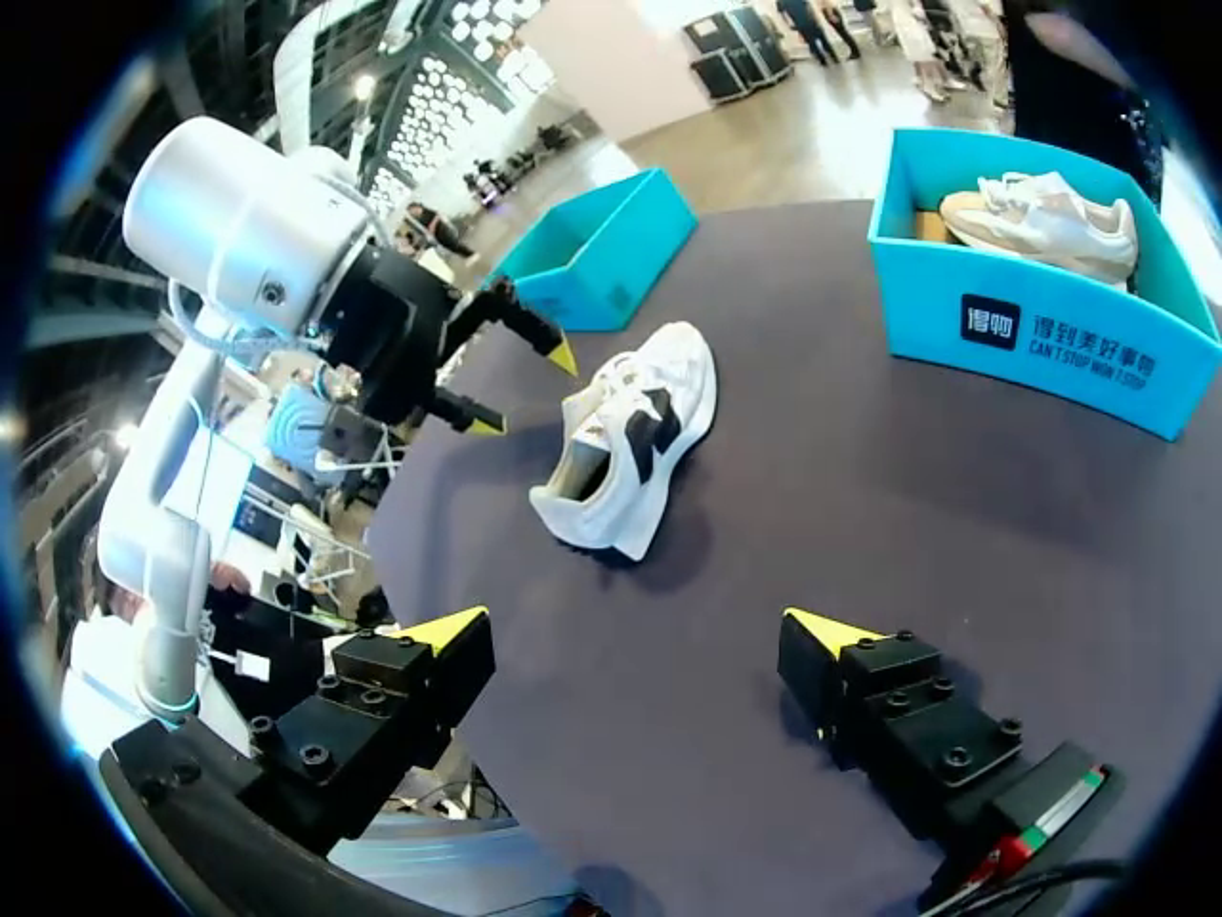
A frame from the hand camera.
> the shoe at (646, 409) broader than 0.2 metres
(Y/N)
N
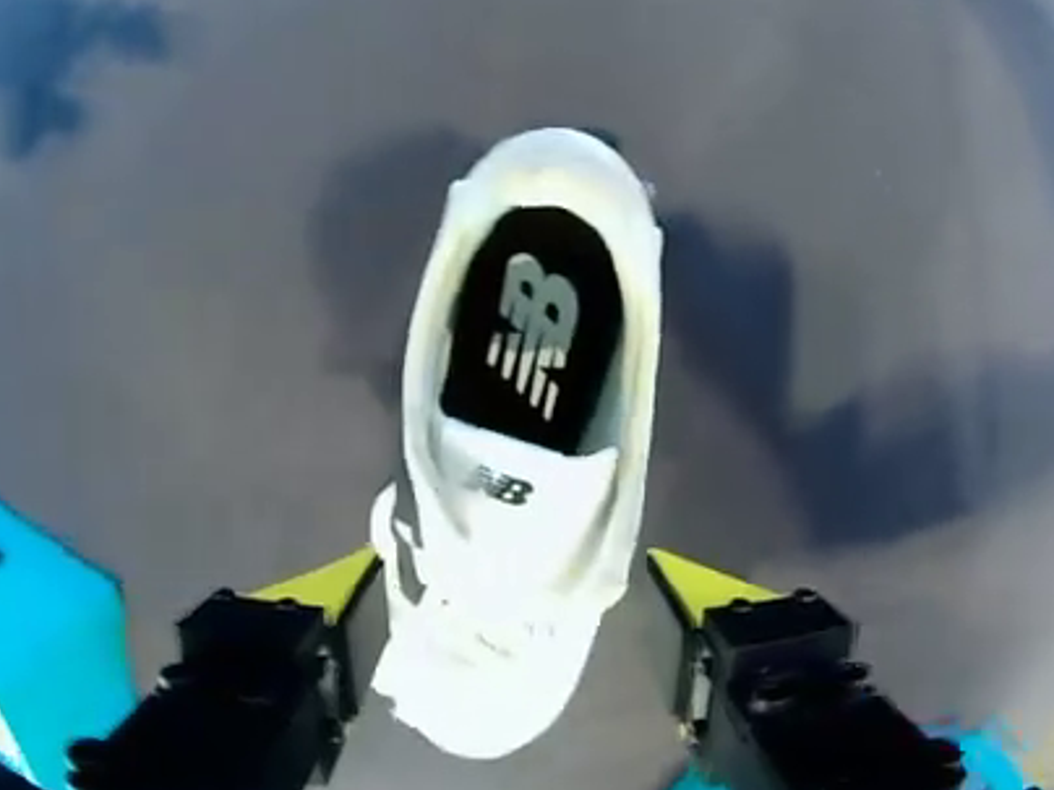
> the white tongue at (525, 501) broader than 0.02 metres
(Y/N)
Y
